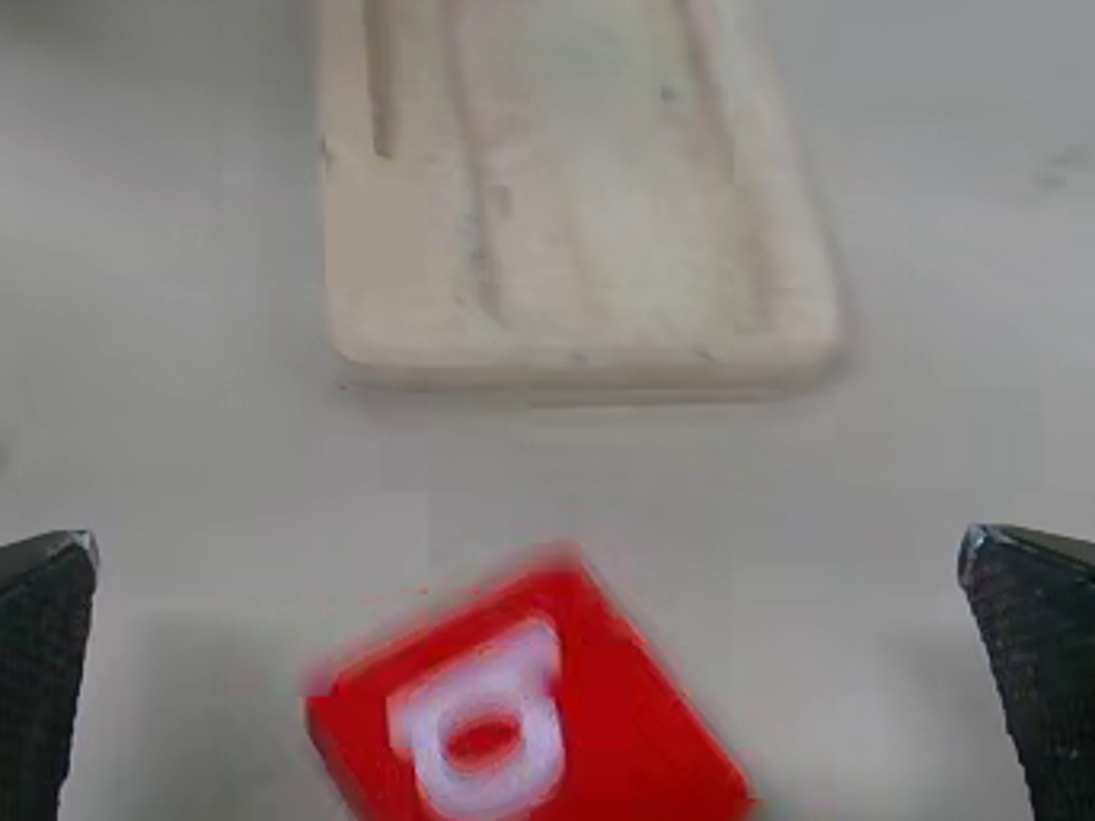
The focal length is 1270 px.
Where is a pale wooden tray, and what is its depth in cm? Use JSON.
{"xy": [566, 202], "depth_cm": 15.8}
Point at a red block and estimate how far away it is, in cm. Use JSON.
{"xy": [515, 752], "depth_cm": 11.7}
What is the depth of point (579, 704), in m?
0.119
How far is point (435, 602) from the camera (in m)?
0.127
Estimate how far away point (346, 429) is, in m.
0.138
